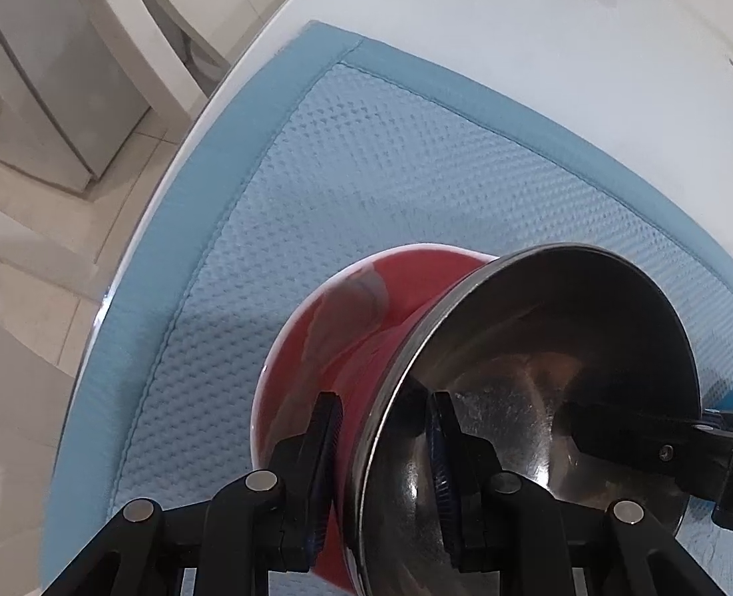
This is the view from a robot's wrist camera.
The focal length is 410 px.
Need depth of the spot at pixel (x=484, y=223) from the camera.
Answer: 0.216 m
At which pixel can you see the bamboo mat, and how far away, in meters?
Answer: Not in frame
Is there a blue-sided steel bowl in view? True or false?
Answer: False
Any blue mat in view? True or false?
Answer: True
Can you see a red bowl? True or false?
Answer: True
